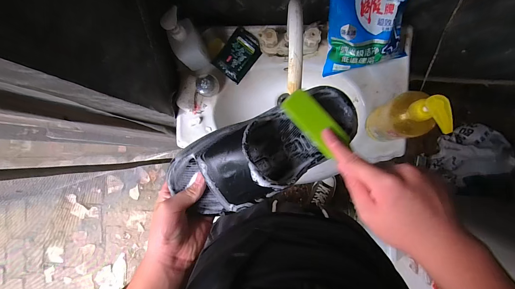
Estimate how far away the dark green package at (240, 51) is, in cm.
68.8
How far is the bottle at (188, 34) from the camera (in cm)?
59.7
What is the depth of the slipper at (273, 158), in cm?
35.6
